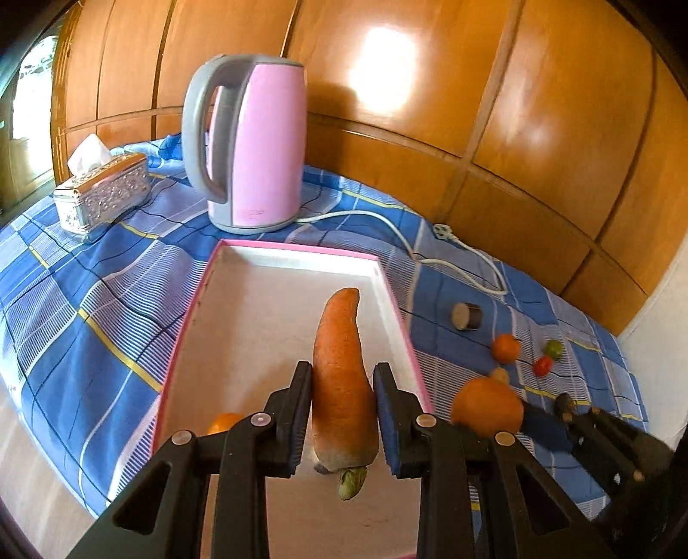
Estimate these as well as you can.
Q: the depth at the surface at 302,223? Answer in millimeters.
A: I'd say 383 millimeters.
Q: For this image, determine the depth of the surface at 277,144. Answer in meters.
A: Estimated at 0.270 meters.
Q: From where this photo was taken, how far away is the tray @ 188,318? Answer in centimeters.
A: The tray @ 188,318 sits about 18.8 centimeters away.
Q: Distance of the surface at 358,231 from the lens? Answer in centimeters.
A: Its depth is about 38.6 centimeters.
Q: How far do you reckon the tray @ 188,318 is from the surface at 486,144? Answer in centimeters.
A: The distance is about 51.3 centimeters.
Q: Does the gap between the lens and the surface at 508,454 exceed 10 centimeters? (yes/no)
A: no
